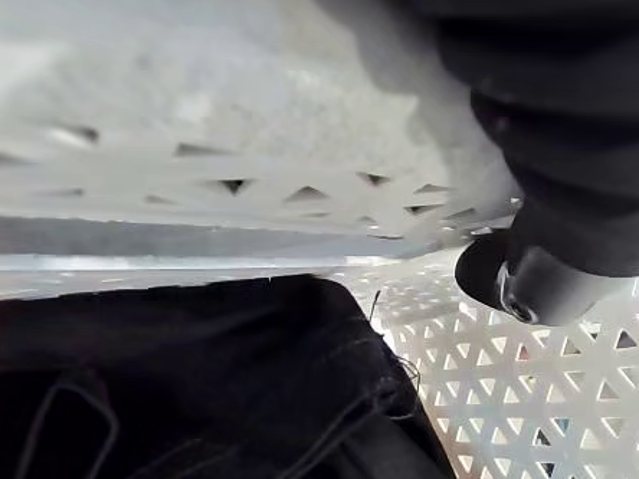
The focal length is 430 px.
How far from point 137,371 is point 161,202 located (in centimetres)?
7.1

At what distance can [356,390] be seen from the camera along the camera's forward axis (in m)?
0.12

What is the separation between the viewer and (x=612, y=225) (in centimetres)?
5.9

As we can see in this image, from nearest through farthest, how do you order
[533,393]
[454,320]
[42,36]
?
[42,36], [533,393], [454,320]

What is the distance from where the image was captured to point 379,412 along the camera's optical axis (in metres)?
0.12

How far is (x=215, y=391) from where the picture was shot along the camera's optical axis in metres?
0.12

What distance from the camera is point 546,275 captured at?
0.261 feet

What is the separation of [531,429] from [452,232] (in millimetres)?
92

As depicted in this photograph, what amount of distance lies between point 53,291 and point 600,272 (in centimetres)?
10.8

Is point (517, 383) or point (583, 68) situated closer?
point (583, 68)

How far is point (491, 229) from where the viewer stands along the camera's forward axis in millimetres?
103

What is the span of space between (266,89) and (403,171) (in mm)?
28

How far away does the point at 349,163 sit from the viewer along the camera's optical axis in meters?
0.07

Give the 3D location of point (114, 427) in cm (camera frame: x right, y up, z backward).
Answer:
(-4.8, -4.5, -11.2)

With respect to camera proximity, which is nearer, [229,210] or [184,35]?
[184,35]

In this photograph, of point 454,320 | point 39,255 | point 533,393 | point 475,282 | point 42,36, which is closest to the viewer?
point 42,36

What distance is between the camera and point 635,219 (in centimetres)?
5.6

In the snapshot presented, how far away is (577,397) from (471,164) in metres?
0.10

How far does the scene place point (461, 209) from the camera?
88 mm

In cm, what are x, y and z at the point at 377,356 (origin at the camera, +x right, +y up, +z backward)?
(1.8, -3.6, -13.2)

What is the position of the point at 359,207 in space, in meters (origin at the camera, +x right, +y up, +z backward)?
(0.007, 0.006, -0.080)

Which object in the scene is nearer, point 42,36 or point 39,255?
point 42,36

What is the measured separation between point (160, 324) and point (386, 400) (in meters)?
0.07
